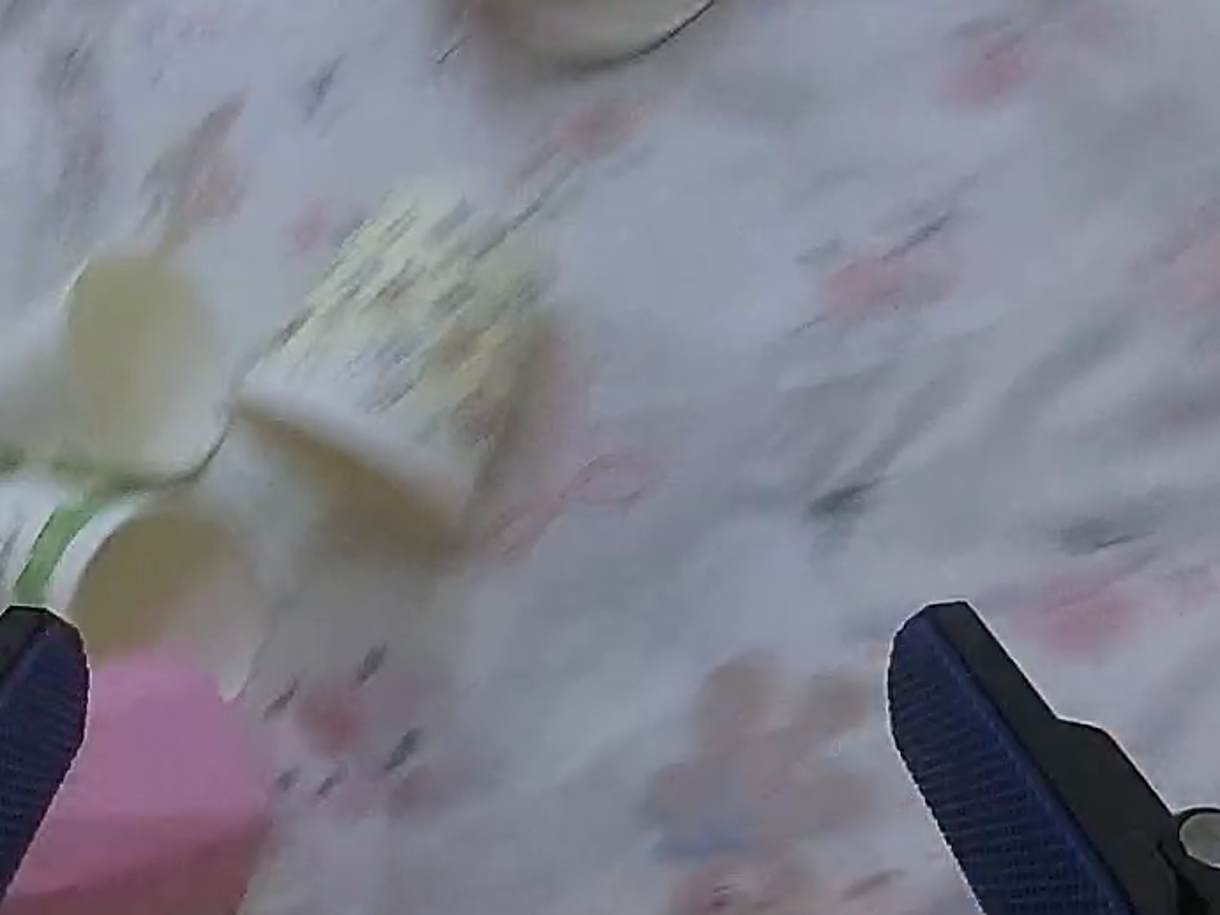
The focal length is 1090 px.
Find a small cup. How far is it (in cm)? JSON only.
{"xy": [398, 368], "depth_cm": 25.3}
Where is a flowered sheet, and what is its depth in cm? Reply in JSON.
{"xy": [1182, 225], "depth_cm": 22.0}
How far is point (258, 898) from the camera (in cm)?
26.4
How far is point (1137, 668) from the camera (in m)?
0.191
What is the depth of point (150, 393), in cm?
32.5
